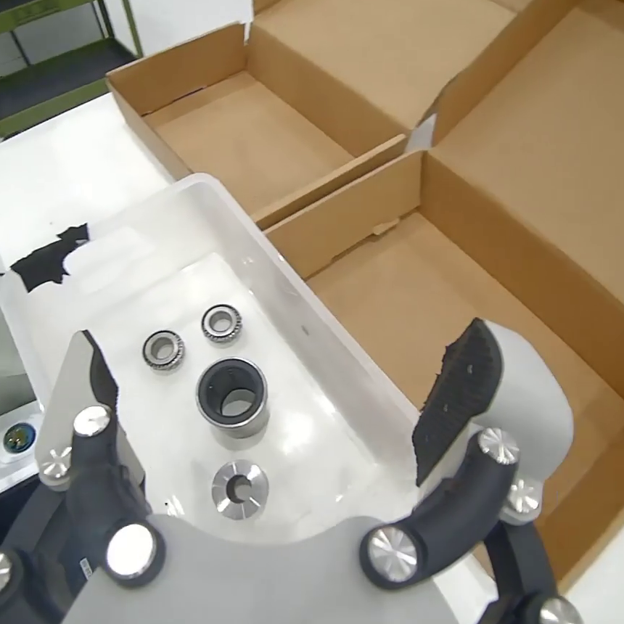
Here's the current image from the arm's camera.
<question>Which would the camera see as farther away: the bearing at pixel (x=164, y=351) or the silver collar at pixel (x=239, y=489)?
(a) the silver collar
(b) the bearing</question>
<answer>(b)</answer>
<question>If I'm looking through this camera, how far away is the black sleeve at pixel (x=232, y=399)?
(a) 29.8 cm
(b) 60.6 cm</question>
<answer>(a)</answer>
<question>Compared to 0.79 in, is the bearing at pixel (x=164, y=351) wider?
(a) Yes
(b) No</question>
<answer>(a)</answer>
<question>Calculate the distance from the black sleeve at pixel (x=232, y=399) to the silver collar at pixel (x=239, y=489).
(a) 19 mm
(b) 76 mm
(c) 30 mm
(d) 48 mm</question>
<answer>(b)</answer>
